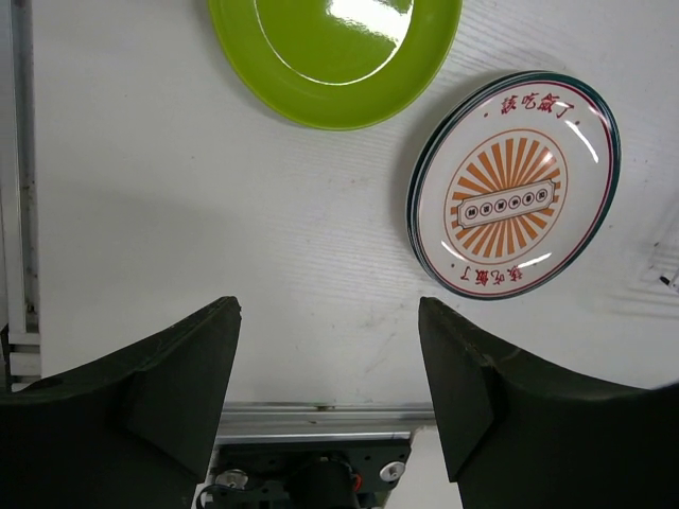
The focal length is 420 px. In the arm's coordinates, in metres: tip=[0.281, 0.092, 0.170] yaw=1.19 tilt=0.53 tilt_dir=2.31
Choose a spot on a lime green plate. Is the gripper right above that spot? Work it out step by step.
Lime green plate: pixel (335, 64)
Where the gripper would land: (277, 194)
Offset right in the image: about 0.041 m
Offset up in the image: about 0.083 m
Image right, in the arm's axes = (cos(yaw), sin(yaw)) = (cos(1.19), sin(1.19)) = (0.372, 0.928)
Image up, in the arm's axes = (-sin(yaw), cos(yaw)) = (-0.928, 0.372)
Move = offset right * image right + offset up * image up = 0.041 * (0.372, 0.928) + 0.083 * (-0.928, 0.372) = (-0.062, 0.069) m
New position = tip + move = (0.281, 0.092) + (-0.062, 0.069) = (0.219, 0.161) m
Distance to move = sqrt((-0.062)^2 + 0.069^2) = 0.093 m
Lined up (within 0.02 m)? 0.093 >= 0.02, so no
